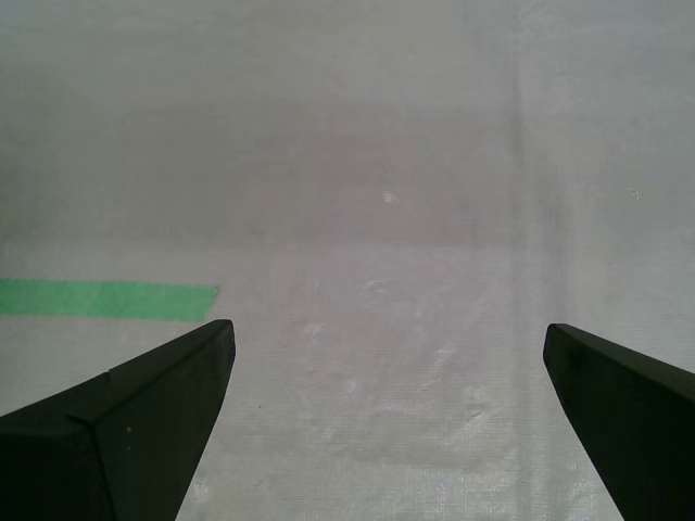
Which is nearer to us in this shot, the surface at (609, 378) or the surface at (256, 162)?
the surface at (609, 378)

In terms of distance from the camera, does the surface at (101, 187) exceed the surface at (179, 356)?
yep

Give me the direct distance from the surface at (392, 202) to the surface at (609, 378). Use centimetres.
16.0 cm

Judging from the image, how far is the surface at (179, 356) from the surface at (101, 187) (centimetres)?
19.1 cm

